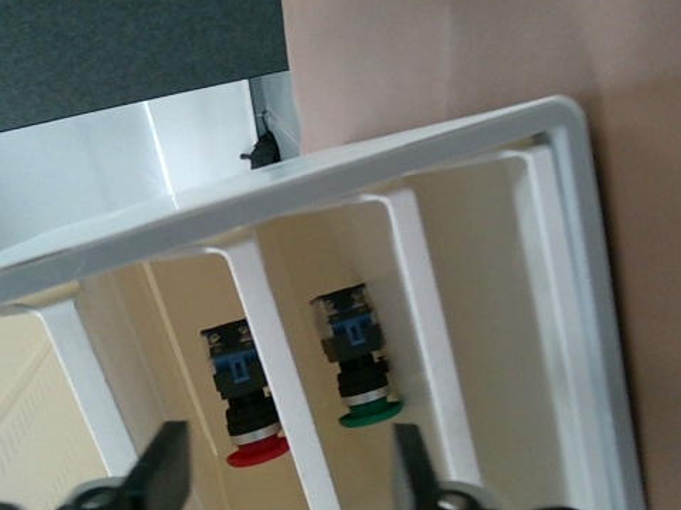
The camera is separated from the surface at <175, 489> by 0.145 m.
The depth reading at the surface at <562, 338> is 0.262 m.
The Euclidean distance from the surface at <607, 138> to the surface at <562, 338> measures 0.093 m.
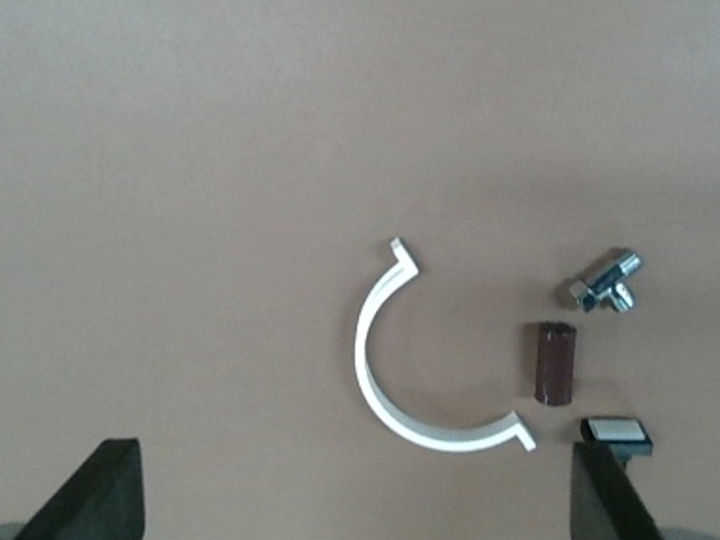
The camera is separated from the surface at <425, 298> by 0.584 m.
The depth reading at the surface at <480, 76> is 0.540 m.
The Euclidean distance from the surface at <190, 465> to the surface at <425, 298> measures 0.239 m.
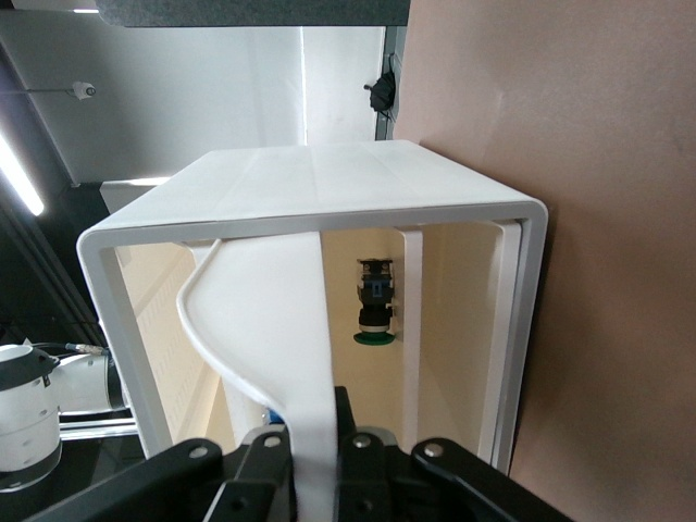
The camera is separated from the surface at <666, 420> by 0.196 m.
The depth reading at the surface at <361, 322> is 0.396 m.
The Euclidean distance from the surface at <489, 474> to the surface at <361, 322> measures 0.294 m.
